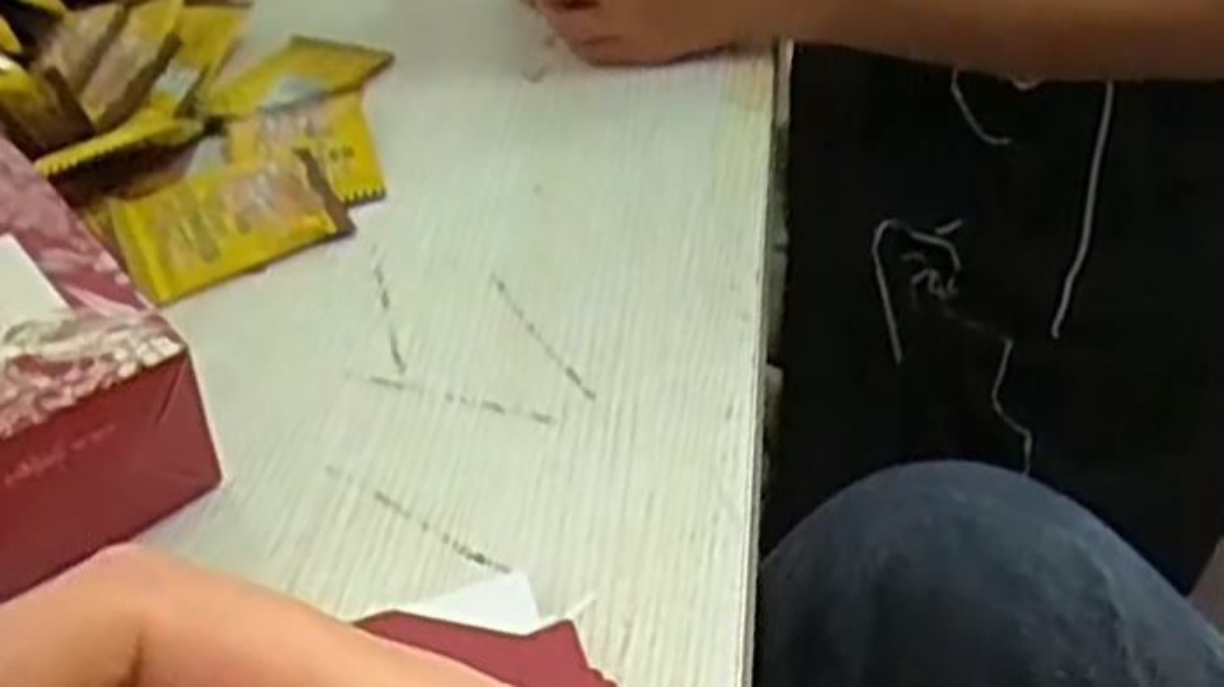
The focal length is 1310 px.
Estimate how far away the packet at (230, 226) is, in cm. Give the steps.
Edge pixels: (122, 260), (326, 180)
Actual span ≈ 9.6 cm
Span in pixels = √((326 - 122)² + (260 - 180)²) = 219 px
Depth = focal length × actual span / span in pixels = 1310 × 9.6 / 219 = 57.4 cm
